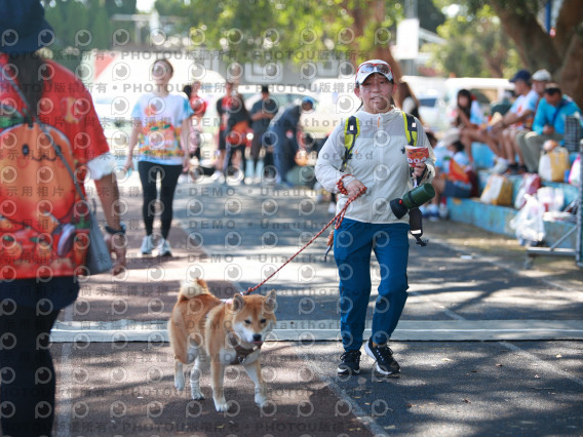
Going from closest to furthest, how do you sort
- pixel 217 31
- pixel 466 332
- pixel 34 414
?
pixel 34 414 → pixel 466 332 → pixel 217 31

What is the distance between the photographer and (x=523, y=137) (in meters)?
14.9

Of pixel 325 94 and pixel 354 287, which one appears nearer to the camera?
pixel 354 287

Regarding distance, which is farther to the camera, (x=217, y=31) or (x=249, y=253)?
(x=217, y=31)

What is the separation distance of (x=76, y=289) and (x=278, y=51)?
21.4 m

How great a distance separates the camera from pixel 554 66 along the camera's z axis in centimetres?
1829

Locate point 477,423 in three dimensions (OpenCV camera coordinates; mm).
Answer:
(1088, 1196, 5539)

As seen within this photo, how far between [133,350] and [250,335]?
204cm

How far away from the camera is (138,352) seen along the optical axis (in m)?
7.04

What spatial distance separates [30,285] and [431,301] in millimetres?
6055

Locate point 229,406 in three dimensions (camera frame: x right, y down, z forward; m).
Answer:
(-0.38, 1.14, 5.73)

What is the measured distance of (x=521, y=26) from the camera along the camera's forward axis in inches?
736

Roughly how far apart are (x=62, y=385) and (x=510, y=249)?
8205 mm

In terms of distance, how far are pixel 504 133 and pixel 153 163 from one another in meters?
6.90

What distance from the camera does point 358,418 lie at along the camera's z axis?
5569mm

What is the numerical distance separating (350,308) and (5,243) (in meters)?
3.09

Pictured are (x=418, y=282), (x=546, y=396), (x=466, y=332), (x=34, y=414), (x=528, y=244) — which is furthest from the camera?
(x=528, y=244)

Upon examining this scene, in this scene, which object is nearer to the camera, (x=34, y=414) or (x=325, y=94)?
(x=34, y=414)

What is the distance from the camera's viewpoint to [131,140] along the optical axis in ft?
37.3

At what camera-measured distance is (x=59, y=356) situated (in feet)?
22.4

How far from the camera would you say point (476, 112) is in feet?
61.4

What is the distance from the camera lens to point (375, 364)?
665 cm

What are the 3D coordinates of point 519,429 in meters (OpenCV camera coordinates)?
(1.30, 1.20, 5.42)
